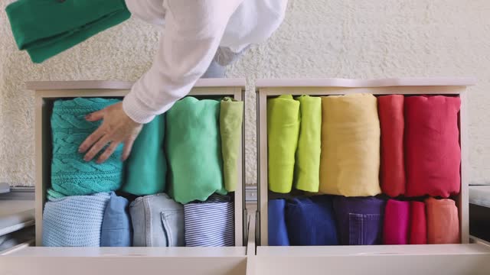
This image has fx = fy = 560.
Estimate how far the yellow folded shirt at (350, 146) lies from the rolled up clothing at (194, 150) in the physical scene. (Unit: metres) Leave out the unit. 0.42
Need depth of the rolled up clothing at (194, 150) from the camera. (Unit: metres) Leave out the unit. 1.51
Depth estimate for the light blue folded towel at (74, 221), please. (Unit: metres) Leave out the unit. 1.51
